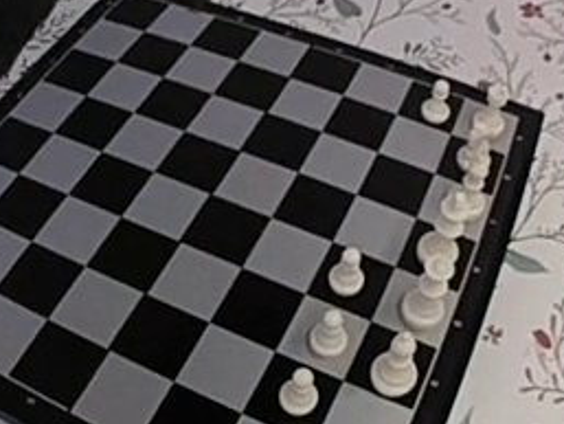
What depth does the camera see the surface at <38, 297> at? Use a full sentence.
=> From the lens, the surface at <38, 297> is about 323 mm away.
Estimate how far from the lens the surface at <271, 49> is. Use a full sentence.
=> From the viewpoint of this photo, the surface at <271, 49> is 432 mm away.
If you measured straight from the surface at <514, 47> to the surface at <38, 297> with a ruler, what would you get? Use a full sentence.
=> A straight line from the surface at <514, 47> to the surface at <38, 297> would be 336 mm long.
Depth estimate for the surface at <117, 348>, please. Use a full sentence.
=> In this image, the depth of the surface at <117, 348> is roughly 310 mm.
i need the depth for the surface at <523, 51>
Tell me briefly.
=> The surface at <523, 51> is at a depth of 470 mm.
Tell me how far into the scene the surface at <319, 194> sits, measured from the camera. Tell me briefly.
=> The scene depth at the surface at <319, 194> is 366 mm.
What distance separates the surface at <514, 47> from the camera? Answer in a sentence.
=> The distance from the camera to the surface at <514, 47> comes out to 472 mm.
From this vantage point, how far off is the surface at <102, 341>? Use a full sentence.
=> From the lens, the surface at <102, 341> is about 311 mm away.
